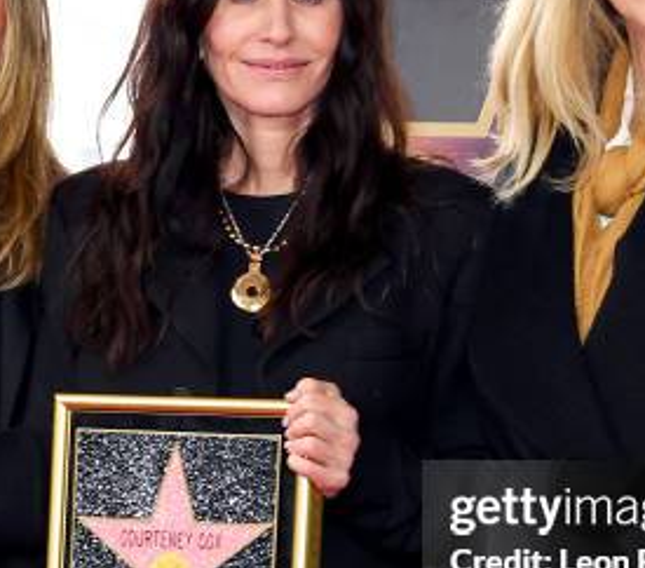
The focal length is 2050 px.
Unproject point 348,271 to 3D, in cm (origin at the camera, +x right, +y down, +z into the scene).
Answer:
(4, -2, 284)

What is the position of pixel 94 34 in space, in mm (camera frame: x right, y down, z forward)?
(-704, -772, 6337)

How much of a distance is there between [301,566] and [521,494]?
1.07ft

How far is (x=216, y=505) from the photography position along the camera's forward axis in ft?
8.62

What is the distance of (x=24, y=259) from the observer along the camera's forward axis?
2.99m

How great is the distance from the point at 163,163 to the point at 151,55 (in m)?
0.17

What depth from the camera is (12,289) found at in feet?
9.77

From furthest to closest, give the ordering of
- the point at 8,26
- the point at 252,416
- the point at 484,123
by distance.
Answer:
the point at 484,123
the point at 8,26
the point at 252,416

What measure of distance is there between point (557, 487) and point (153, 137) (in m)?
0.80

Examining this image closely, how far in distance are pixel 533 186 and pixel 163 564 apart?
75cm

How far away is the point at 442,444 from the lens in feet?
9.44

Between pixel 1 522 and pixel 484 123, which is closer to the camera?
pixel 1 522

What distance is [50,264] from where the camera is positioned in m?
2.95

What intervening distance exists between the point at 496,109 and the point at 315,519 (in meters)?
0.77

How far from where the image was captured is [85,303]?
2.86 m

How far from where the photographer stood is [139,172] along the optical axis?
2967mm

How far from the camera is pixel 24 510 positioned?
9.15ft

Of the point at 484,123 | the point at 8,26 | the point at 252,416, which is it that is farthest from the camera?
the point at 484,123

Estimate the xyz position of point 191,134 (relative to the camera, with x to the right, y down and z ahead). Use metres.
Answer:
(-0.19, -0.22, 3.00)

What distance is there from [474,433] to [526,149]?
1.34 ft

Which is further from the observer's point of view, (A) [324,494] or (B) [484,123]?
(B) [484,123]

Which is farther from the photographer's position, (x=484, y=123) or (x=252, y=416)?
(x=484, y=123)

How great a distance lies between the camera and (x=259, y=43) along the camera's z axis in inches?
114
